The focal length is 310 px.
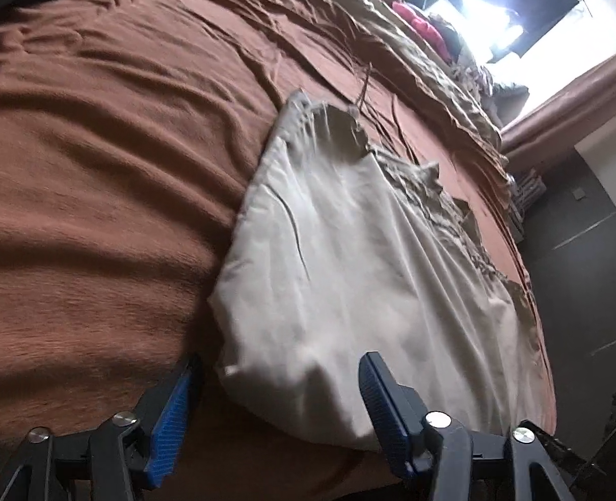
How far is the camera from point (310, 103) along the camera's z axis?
0.884 feet

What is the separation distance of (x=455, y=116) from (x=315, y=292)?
1.146 metres

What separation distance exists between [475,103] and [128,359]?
2102 millimetres

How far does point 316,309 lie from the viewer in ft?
0.491

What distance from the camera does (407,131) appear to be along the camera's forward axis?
605 mm

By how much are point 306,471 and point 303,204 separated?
153mm

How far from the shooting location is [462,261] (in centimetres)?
34.3

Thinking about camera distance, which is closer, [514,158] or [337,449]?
[337,449]

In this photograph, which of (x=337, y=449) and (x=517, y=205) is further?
(x=517, y=205)

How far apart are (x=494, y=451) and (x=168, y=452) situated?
9.2 centimetres

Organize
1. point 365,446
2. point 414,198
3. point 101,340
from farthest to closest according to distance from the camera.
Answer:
1. point 414,198
2. point 365,446
3. point 101,340

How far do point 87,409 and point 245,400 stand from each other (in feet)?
0.198

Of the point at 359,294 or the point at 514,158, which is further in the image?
the point at 514,158

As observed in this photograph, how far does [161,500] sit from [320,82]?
504 mm

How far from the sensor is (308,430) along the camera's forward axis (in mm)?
114

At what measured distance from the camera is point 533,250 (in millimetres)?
1646

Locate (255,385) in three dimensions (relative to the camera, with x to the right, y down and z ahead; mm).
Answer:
(-19, 48, 105)

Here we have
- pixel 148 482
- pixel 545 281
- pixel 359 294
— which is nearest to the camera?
pixel 148 482

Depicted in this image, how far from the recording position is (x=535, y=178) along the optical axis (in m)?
1.644

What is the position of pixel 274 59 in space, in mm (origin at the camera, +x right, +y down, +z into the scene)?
(-39, -263, 371)

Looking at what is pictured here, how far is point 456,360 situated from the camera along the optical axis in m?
0.223

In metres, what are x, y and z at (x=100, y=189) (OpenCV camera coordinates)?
(-0.099, -0.032, 0.126)

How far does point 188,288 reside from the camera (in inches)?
5.34
